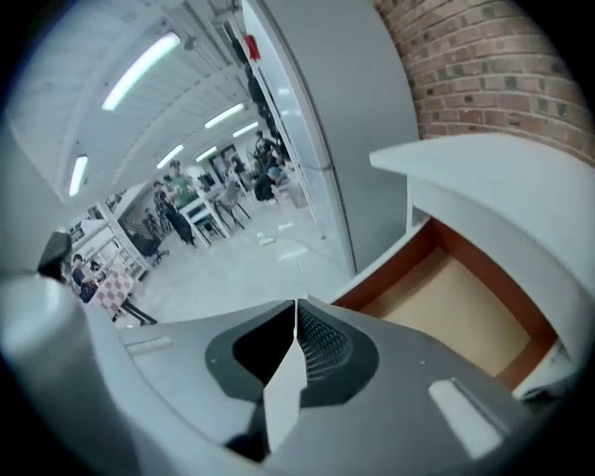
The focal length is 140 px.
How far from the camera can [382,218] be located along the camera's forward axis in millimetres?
667

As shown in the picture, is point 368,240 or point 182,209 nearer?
point 368,240

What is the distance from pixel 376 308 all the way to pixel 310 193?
0.88 metres

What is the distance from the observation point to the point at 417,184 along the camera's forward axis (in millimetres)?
171

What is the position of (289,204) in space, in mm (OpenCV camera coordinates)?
(-130, -525, 2443)

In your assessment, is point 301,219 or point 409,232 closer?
point 409,232

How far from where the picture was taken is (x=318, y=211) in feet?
3.25

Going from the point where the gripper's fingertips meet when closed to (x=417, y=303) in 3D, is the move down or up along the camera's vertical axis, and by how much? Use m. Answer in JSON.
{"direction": "down", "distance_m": 0.093}

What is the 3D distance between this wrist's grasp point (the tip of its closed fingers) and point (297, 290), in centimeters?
97.9

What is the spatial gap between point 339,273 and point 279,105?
1156 millimetres

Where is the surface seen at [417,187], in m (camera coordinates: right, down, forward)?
(0.188, -0.072, 0.174)

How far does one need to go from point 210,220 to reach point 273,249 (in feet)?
4.89

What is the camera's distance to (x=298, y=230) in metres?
1.65

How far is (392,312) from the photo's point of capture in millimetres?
253

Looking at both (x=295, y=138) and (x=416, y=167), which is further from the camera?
(x=295, y=138)

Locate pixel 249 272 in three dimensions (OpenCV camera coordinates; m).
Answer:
(-0.491, 0.405, 1.393)

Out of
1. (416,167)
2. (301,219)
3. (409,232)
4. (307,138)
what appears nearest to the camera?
(416,167)

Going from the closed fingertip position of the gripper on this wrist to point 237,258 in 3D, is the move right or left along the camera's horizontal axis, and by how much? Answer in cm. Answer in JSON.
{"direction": "left", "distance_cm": 74.6}

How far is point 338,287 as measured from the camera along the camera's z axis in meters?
0.89

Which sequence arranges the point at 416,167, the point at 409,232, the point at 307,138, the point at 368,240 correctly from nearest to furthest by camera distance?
1. the point at 416,167
2. the point at 409,232
3. the point at 307,138
4. the point at 368,240

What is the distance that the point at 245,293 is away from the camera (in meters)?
1.19

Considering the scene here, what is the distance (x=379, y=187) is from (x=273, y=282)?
1045mm

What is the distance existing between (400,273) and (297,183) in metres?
1.49

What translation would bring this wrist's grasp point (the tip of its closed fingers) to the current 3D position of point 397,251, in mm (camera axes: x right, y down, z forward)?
(197, -20, 126)

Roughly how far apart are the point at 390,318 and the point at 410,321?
43mm

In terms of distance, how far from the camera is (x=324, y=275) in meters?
1.01

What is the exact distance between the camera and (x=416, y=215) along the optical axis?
8.46 inches
